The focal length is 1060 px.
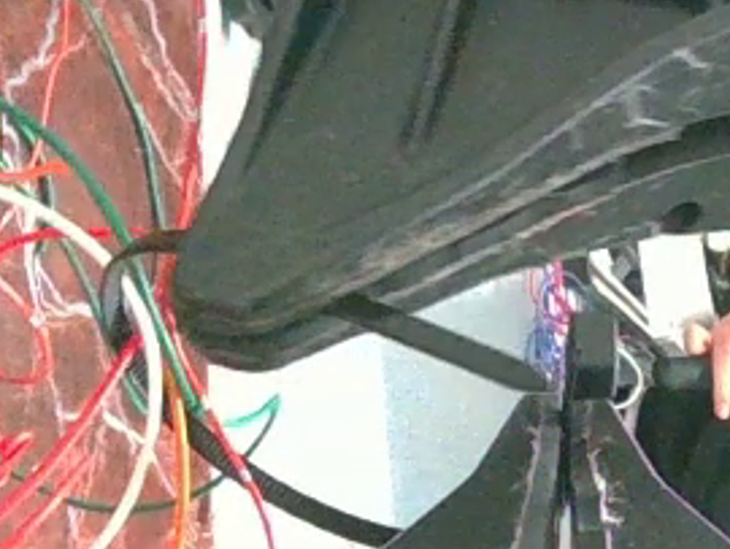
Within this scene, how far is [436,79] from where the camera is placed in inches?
5.93

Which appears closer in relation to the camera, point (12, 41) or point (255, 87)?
point (255, 87)

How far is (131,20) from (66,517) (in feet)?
0.532

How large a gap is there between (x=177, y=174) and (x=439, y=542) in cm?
29.7

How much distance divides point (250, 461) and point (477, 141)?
25.1 cm

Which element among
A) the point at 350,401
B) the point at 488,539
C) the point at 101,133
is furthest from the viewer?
the point at 350,401

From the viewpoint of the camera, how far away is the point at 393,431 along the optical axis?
488 millimetres

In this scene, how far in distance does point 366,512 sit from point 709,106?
0.324 meters

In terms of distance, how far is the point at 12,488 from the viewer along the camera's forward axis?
28.1cm

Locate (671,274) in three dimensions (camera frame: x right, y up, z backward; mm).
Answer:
(324, 0, -1085)

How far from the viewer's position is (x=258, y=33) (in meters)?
0.435

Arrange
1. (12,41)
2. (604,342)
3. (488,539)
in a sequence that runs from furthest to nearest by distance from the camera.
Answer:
(12,41) > (604,342) > (488,539)

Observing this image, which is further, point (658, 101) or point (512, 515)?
point (658, 101)

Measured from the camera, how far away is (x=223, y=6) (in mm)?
421

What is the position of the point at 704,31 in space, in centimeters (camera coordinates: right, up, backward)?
(4.8, 3.5, -14.5)

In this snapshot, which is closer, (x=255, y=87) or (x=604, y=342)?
(x=604, y=342)

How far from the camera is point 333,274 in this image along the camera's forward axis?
0.136 metres

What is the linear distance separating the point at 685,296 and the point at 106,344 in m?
0.855

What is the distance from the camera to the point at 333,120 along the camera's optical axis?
15.1 cm

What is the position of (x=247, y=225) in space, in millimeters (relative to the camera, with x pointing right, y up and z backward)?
(-14, 6, -139)

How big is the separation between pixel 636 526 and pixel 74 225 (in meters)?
0.249

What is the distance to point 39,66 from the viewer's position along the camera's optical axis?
0.320m

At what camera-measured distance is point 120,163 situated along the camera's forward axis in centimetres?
34.5
